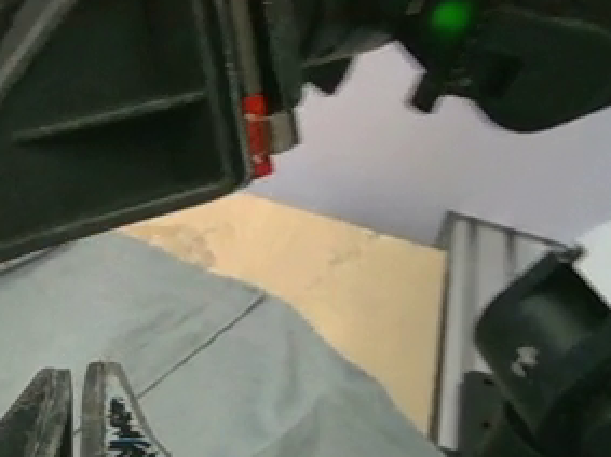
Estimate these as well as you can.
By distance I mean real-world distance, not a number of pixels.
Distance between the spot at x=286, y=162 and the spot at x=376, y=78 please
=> 103mm
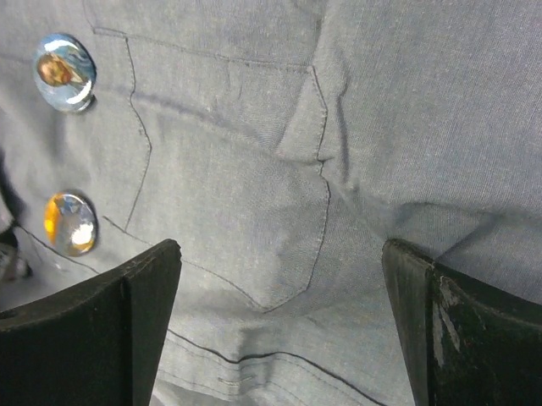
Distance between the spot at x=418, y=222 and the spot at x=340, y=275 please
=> 41mm
